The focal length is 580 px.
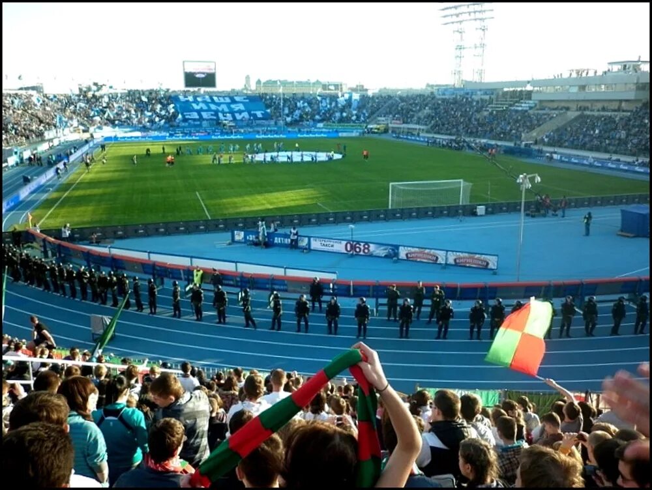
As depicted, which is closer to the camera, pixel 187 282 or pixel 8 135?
pixel 187 282

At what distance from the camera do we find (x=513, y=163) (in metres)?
56.5

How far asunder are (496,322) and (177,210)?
23.6 metres

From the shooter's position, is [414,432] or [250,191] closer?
[414,432]

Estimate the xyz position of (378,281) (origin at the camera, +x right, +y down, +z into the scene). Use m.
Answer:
(1.98, 1.36, 21.97)

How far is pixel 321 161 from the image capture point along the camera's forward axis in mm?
57031

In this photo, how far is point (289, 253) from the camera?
27250 millimetres

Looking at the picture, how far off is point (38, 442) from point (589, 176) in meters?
52.8

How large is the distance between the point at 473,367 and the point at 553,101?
238 ft

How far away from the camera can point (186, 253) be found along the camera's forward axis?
27.3 m

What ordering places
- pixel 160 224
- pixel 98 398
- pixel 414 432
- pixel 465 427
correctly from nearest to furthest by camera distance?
pixel 414 432 < pixel 465 427 < pixel 98 398 < pixel 160 224

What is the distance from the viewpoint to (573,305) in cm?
1745

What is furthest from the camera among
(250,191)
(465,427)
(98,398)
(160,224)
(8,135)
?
(8,135)

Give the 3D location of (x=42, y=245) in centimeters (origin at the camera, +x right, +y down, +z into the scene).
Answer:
(-1331, 2, 2738)

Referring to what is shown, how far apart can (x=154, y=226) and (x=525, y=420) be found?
83.9ft

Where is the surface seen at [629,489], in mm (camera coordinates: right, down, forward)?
(1638, 1321, 3145)

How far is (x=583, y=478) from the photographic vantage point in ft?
13.4

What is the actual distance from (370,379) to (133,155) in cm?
6187

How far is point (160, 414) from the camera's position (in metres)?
5.15

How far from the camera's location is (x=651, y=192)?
3.02m

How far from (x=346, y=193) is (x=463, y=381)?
26492 millimetres

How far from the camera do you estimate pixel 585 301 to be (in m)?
20.3
